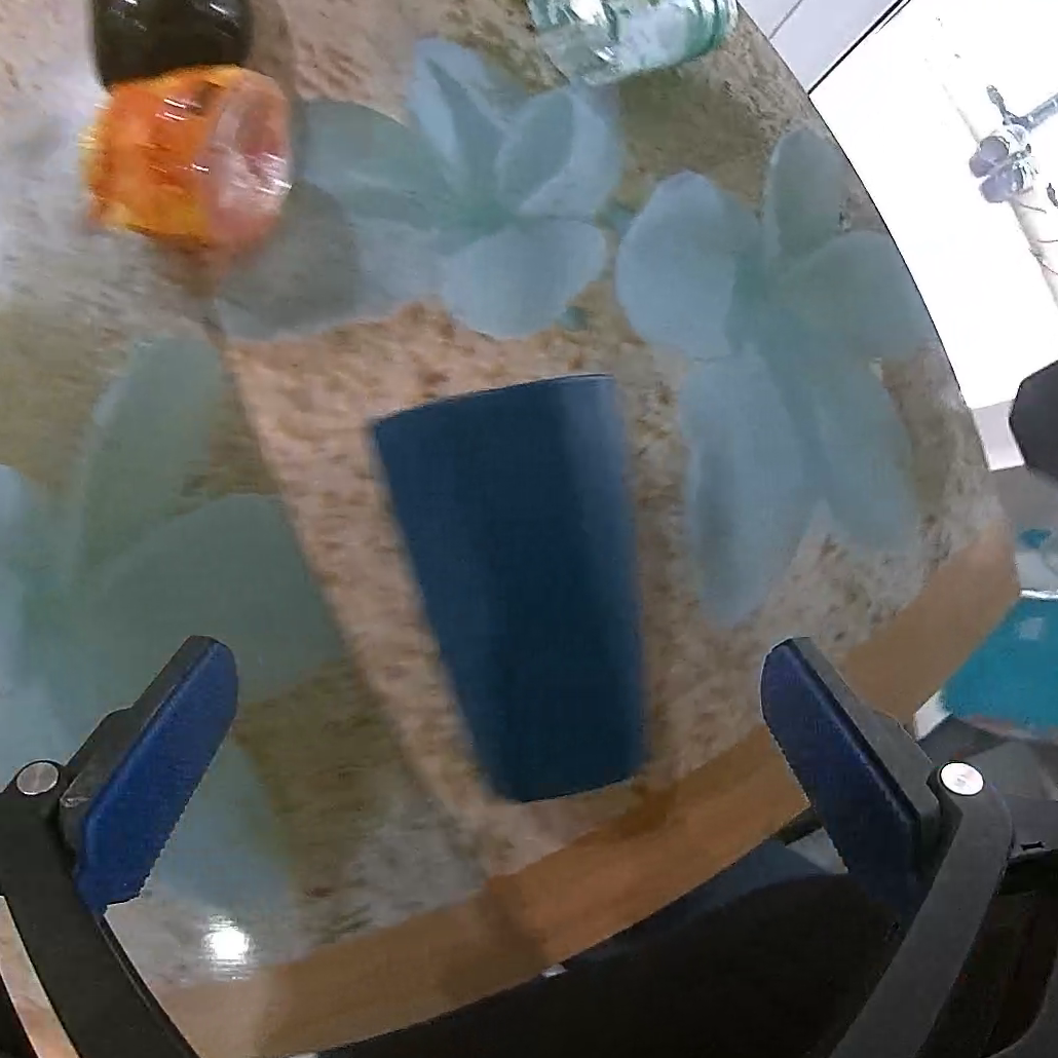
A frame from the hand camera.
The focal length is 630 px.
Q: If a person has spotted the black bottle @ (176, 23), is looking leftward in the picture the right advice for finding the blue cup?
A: no
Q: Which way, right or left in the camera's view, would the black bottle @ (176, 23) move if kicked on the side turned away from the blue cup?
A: right
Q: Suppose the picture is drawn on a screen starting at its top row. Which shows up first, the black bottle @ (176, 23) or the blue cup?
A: the black bottle
